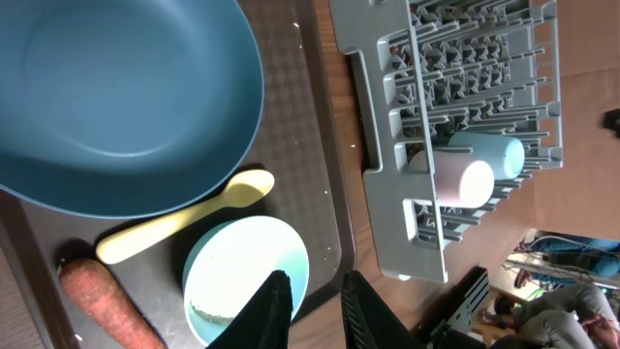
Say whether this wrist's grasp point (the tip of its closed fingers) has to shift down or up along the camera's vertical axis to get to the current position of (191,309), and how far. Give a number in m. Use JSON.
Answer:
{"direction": "down", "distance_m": 0.081}

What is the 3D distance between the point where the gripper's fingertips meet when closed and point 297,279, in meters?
0.23

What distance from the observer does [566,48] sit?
697 mm

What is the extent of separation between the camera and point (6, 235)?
20.9cm

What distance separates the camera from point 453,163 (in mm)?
369

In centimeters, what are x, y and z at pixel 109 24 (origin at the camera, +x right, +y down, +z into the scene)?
(-15.5, -11.5, 23.9)

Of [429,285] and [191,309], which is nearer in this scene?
[191,309]

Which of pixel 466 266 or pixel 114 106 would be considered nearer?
pixel 114 106

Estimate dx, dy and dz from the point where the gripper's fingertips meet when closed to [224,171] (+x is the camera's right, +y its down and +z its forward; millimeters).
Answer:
(-71, -37, 161)

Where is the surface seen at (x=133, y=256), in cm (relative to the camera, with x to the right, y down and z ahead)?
(-14.7, 6.7, 25.7)

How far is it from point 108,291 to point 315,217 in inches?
8.43

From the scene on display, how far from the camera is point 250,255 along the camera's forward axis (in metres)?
0.31

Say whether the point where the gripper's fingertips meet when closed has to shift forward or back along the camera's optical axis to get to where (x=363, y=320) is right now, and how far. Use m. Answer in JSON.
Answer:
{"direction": "back", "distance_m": 0.028}

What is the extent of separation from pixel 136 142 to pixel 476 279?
0.64 metres

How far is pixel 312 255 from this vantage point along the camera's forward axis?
0.38 meters

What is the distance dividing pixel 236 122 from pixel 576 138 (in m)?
0.83

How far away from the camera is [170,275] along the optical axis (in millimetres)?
275

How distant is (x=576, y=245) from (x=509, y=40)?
2952mm

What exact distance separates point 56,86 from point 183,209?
127 millimetres

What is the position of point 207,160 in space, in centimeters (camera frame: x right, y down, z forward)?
(-8.9, -1.3, 26.9)

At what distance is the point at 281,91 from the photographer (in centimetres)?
33.8

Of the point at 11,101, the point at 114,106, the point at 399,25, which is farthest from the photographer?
the point at 399,25

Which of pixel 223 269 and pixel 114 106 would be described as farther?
pixel 223 269

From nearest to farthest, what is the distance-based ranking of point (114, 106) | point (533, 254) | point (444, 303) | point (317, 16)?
point (114, 106) → point (317, 16) → point (444, 303) → point (533, 254)

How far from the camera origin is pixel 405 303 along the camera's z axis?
50.3 cm

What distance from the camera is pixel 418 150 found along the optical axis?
1.243ft

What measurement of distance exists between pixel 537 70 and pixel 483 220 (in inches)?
13.05
